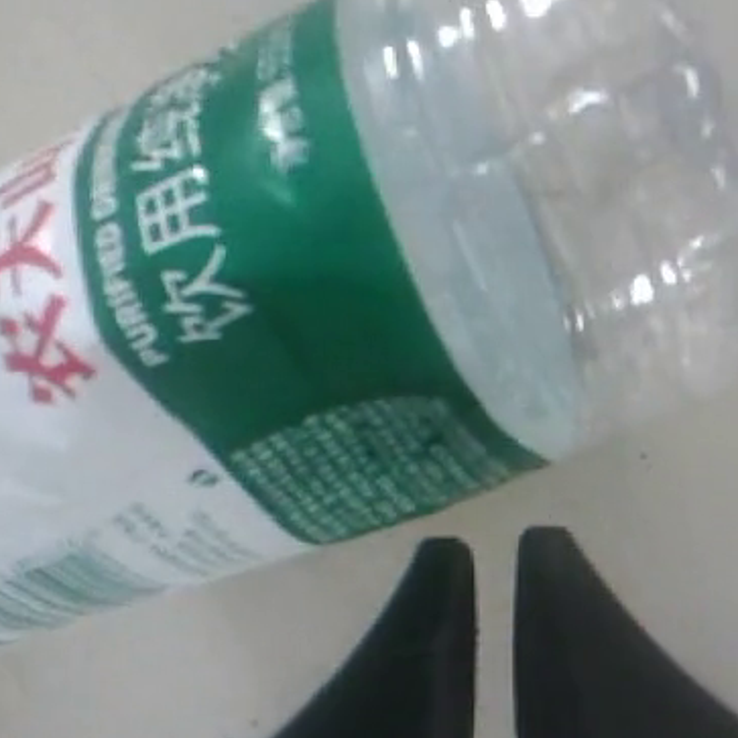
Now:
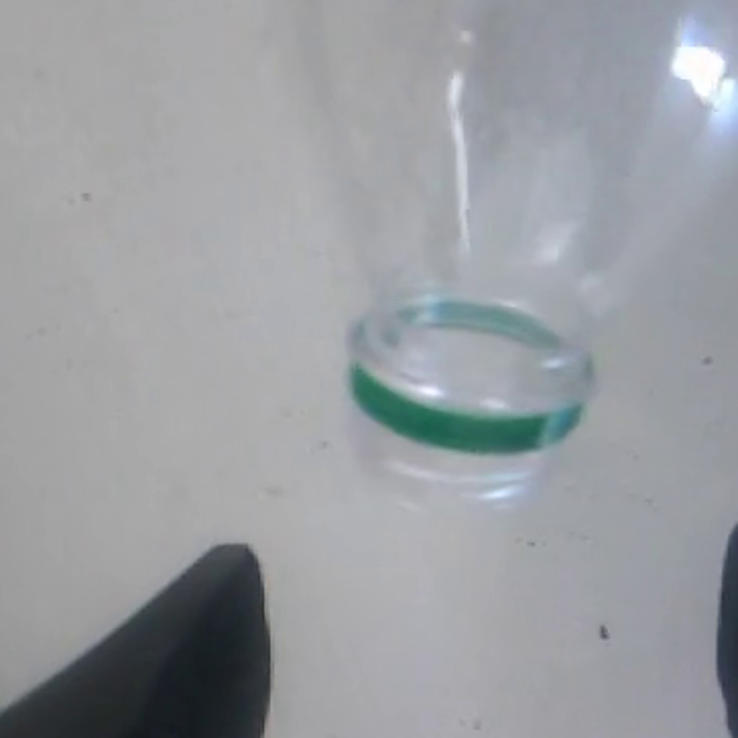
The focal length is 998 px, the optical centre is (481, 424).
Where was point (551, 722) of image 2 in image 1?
out of view
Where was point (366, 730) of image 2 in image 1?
out of view
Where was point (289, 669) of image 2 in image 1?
out of view
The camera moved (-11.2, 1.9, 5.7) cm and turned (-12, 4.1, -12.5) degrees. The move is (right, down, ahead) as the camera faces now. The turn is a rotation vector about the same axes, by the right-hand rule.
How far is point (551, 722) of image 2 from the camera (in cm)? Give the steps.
Same point in image 1: out of view, so can't triangulate
Depth ~ 20.0 cm
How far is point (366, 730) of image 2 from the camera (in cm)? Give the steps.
Same point in image 1: out of view, so can't triangulate
Depth ~ 21.4 cm
